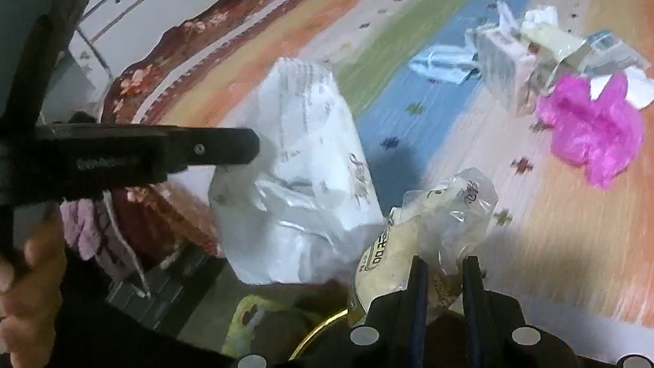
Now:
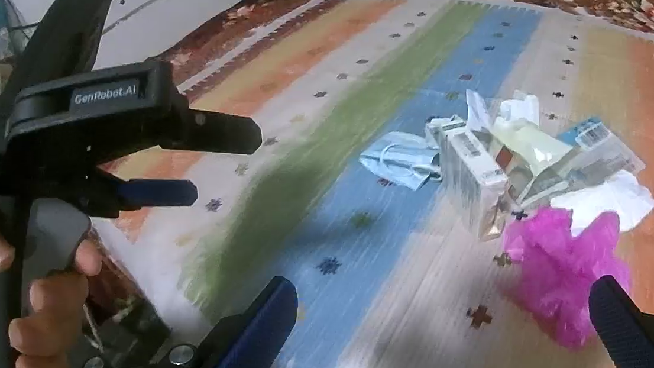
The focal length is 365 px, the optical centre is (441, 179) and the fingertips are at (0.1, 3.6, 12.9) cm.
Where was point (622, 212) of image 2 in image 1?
[633, 95]
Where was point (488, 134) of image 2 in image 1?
[517, 33]
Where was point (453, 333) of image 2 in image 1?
[501, 179]
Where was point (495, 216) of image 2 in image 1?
[528, 93]
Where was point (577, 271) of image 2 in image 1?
[598, 114]
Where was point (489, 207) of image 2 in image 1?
[523, 82]
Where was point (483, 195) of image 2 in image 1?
[517, 72]
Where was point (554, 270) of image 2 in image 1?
[580, 120]
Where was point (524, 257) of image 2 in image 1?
[554, 119]
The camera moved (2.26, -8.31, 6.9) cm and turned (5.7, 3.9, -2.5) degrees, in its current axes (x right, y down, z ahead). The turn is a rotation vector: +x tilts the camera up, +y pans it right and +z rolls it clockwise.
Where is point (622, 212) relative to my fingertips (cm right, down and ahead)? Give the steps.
In image 1: (633, 95)
Lens distortion: too large to triangulate
Depth ≈ 32.9 cm
Right of the camera ≈ 17.9 cm
Down from the camera ≈ 3.3 cm
From the fingertips = (right, down, depth) - fingertips = (17.9, 3.3, 32.9) - (0.1, 3.6, 12.9) = (17.8, -0.3, 20.0) cm
Between the fingers? no
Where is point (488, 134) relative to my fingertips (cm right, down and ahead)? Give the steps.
In image 1: (517, 33)
Lens distortion: too large to triangulate
Depth ≈ 34.2 cm
Right of the camera = (x - centre x) × depth / focal length = (488 - 441) × 34.2 / 365 = 4.4 cm
Down from the camera = (y - centre y) × depth / focal length = (134 - 179) × 34.2 / 365 = -4.2 cm
From the fingertips = (right, down, depth) - fingertips = (4.4, -4.2, 34.2) - (0.1, 3.6, 12.9) = (4.3, -7.8, 21.3) cm
Between the fingers? no
